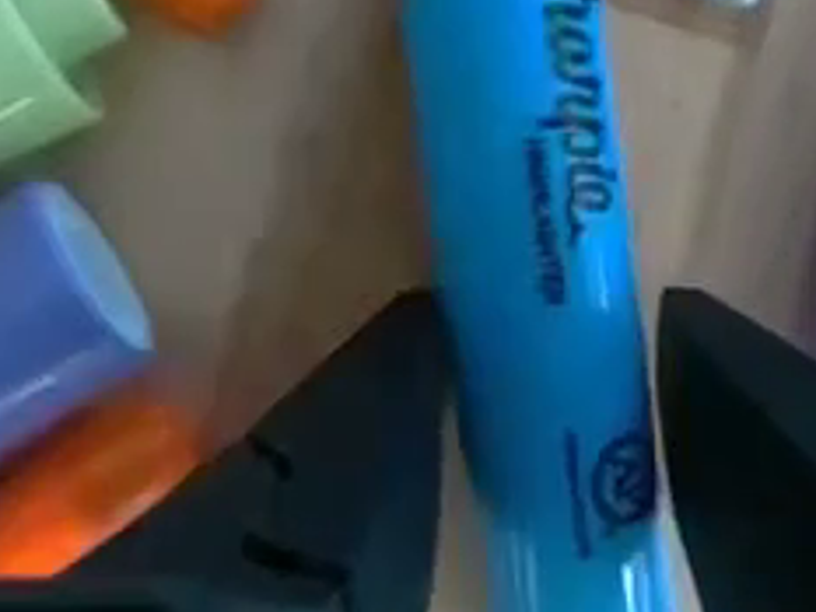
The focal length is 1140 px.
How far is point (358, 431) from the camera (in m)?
0.075
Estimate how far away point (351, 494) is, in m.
0.067
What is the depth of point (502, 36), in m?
0.091
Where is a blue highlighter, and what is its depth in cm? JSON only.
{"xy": [544, 561], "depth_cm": 9.4}
